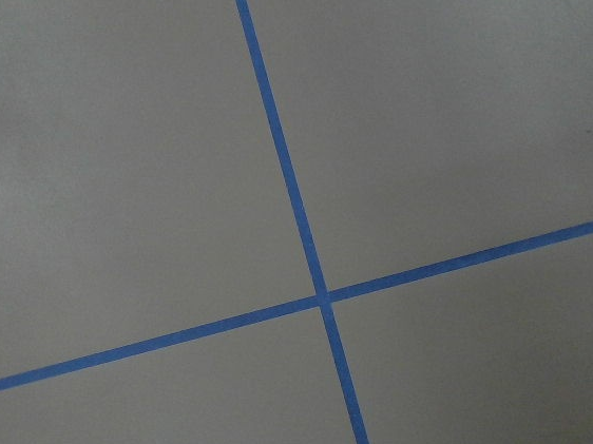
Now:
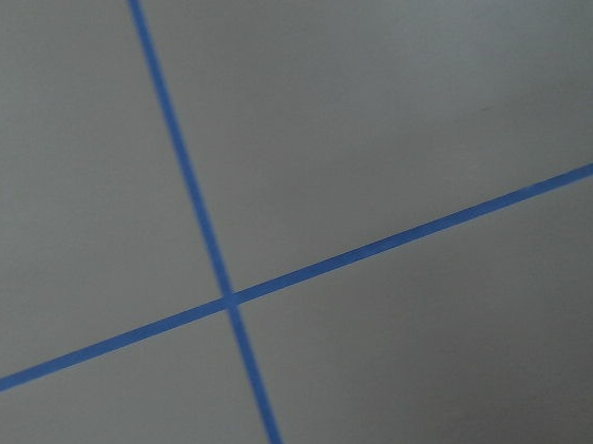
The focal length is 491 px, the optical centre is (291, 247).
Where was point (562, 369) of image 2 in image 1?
out of view
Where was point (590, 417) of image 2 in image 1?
out of view
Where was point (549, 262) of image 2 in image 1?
out of view
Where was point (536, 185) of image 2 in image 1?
out of view
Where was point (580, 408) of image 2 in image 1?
out of view
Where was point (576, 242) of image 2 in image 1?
out of view
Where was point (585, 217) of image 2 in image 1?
out of view
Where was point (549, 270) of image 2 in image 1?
out of view
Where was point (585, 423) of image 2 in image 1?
out of view
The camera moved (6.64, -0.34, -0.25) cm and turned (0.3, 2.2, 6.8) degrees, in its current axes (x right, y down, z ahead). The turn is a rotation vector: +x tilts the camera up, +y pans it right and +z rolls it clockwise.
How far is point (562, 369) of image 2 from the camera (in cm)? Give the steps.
Same point in image 1: out of view, so can't triangulate
Estimated depth ~ 40.0 cm
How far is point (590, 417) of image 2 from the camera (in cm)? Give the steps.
Same point in image 1: out of view, so can't triangulate
Estimated depth ~ 39.6 cm
